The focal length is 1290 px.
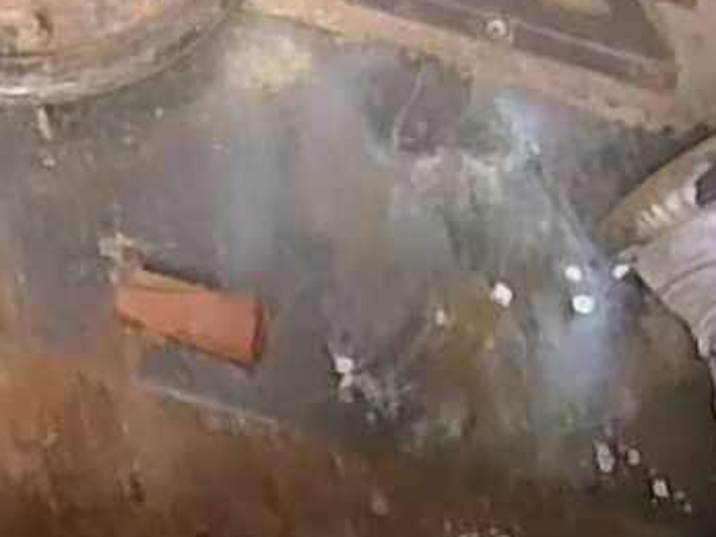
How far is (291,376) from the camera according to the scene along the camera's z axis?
2.439 feet

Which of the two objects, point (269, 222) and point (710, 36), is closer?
point (269, 222)

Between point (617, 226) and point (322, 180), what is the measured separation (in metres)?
0.182

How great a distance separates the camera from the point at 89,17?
0.809 meters

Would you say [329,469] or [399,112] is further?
[399,112]

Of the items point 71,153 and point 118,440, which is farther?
point 71,153

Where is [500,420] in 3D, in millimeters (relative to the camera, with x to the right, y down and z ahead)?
(81, 86, 744)

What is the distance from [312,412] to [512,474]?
11.8cm

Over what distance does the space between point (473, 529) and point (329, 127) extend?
0.270m

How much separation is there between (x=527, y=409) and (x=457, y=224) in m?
0.125

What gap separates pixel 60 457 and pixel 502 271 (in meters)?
0.283

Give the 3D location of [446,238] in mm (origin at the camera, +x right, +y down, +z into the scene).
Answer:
(54, -18, 794)

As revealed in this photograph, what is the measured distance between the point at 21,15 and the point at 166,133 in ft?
0.396

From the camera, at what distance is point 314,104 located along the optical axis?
83.0 centimetres

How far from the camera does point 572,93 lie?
84.5 centimetres

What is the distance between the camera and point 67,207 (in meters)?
0.776

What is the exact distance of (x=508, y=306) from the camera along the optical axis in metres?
0.771

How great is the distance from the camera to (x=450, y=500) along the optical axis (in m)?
0.724

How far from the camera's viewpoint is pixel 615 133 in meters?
0.842

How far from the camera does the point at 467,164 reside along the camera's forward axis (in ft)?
2.673

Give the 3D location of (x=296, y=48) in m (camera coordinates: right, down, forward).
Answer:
(-0.041, -0.144, 0.845)
